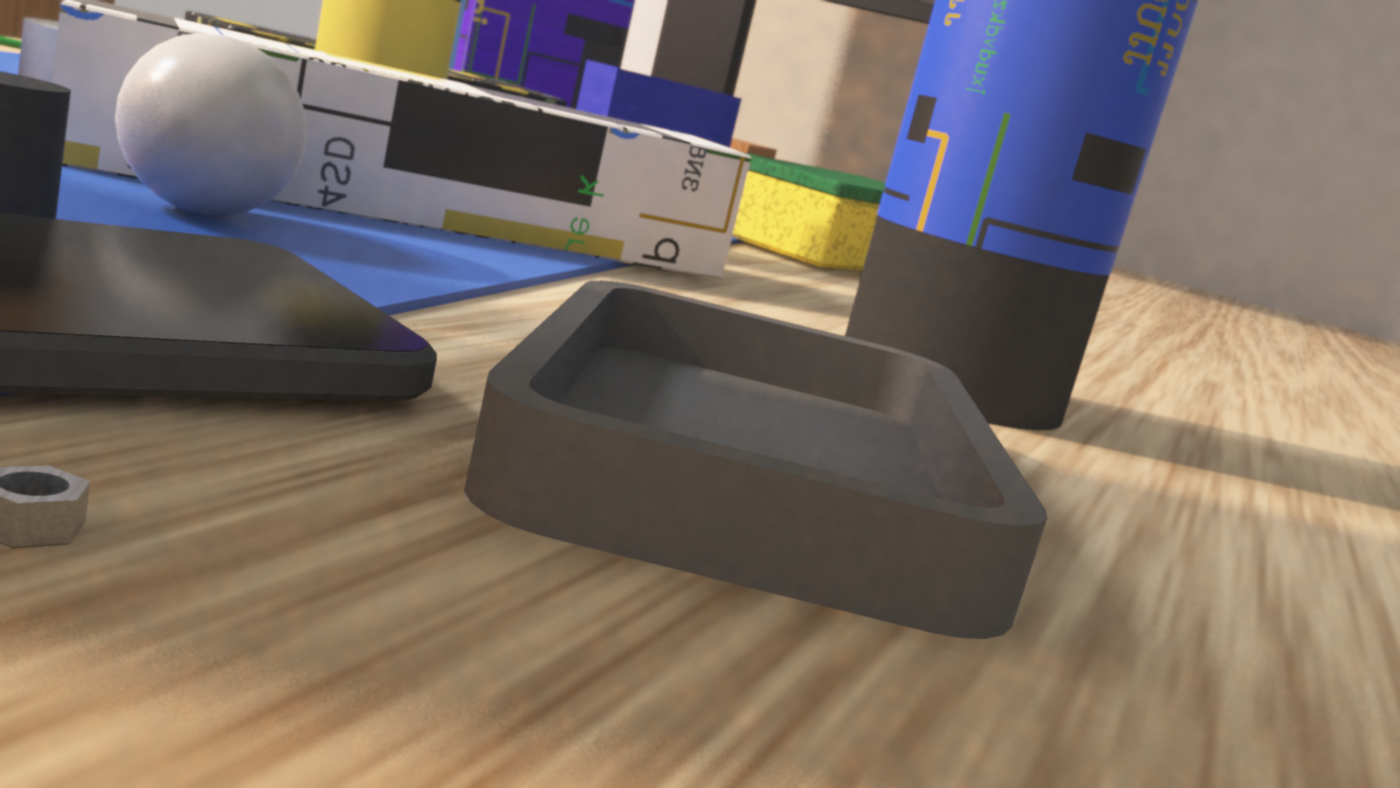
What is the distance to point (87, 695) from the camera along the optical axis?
0.104m

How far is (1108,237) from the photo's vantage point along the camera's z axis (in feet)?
0.972

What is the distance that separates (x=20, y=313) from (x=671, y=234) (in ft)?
0.810

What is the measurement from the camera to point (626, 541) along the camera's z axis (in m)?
0.162

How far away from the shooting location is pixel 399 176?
1.166ft

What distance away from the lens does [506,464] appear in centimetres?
16.2

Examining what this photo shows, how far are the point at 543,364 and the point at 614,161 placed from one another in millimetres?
208

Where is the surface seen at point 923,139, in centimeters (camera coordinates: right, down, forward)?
(5.4, -6.1, 29.8)

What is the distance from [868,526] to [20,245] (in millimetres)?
142

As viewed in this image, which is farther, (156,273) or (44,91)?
(44,91)

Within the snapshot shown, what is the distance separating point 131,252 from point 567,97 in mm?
548

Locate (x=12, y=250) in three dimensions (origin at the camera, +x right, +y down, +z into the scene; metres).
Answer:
(-0.108, -0.023, 0.195)

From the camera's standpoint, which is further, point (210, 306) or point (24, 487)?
point (210, 306)

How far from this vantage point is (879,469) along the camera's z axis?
223 mm

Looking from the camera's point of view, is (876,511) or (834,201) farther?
(834,201)

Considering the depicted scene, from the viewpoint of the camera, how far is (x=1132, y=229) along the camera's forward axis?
103.0 cm

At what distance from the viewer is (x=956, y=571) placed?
6.30 inches
